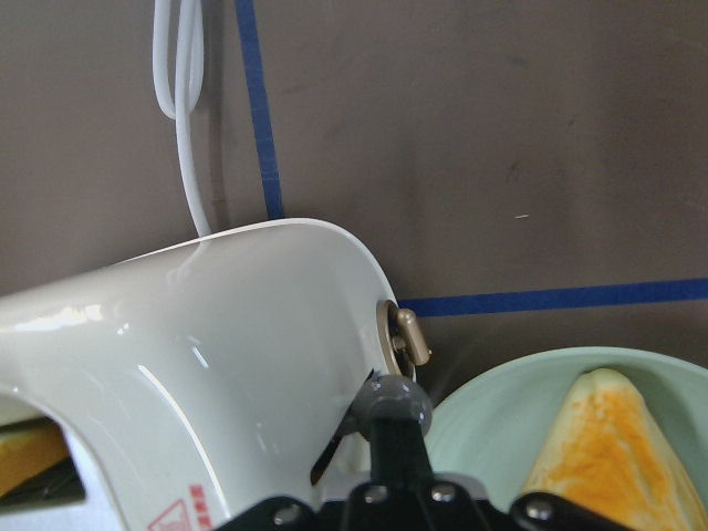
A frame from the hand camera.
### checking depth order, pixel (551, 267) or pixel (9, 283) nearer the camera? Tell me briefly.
Of pixel (9, 283) and pixel (551, 267), the one nearer the lens is pixel (551, 267).

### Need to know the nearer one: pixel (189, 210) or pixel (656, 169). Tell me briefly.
Of pixel (656, 169) and pixel (189, 210), the one nearer the lens is pixel (656, 169).

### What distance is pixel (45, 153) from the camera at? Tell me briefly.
Along the camera's viewing axis, pixel (45, 153) is 0.305 metres out.

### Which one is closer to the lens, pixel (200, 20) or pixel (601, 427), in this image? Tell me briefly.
From the camera's viewpoint, the closer of pixel (200, 20) and pixel (601, 427) is pixel (601, 427).

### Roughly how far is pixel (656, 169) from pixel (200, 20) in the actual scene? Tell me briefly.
The direct distance between pixel (656, 169) and pixel (200, 20) works out to 0.234 metres.

